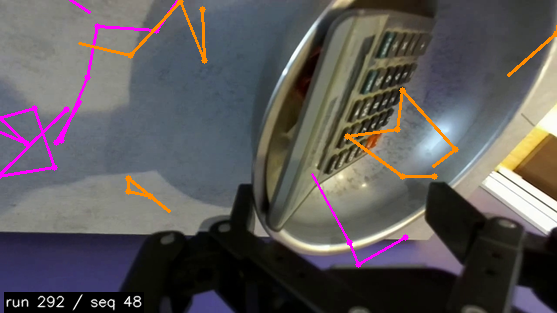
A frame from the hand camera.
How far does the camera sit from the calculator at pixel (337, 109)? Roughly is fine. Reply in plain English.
Its depth is about 13 centimeters.
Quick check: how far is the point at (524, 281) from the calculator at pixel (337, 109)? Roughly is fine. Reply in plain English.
Close to 9 centimeters.
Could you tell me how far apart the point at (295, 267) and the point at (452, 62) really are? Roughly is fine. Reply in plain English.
About 19 centimeters apart.
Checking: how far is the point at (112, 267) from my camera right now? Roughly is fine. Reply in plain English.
21 centimeters, roughly.
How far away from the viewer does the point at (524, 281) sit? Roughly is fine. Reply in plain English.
Roughly 12 centimeters.
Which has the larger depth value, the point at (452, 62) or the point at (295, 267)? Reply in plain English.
My answer is the point at (452, 62).
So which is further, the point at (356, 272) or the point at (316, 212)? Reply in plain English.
The point at (316, 212) lies farther out.
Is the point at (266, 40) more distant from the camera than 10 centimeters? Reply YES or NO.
YES
